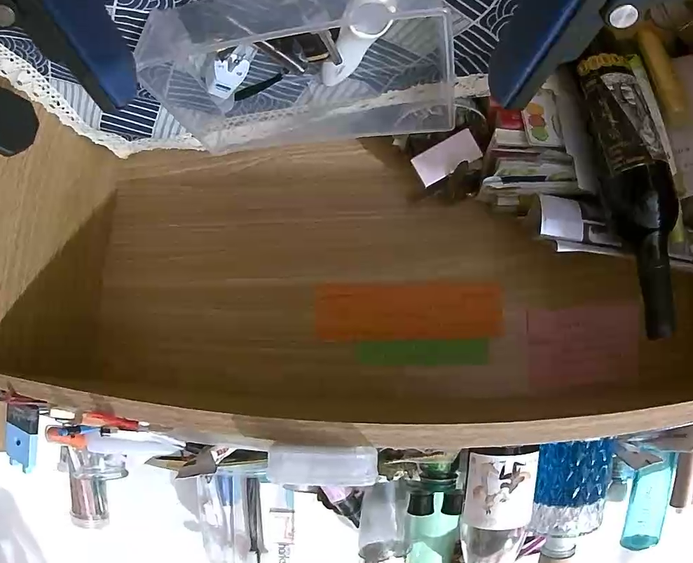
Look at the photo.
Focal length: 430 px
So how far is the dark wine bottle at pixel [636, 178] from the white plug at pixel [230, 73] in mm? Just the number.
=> 373
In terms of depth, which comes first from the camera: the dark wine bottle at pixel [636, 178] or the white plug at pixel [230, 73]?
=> dark wine bottle
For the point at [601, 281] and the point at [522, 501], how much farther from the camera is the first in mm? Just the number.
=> 189
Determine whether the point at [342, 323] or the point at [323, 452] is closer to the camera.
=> point at [323, 452]
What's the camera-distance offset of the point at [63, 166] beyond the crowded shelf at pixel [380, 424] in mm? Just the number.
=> 203
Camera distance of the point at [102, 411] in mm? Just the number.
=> 276
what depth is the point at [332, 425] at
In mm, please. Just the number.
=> 251
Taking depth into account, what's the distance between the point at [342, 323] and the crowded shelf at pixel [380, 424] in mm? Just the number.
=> 240
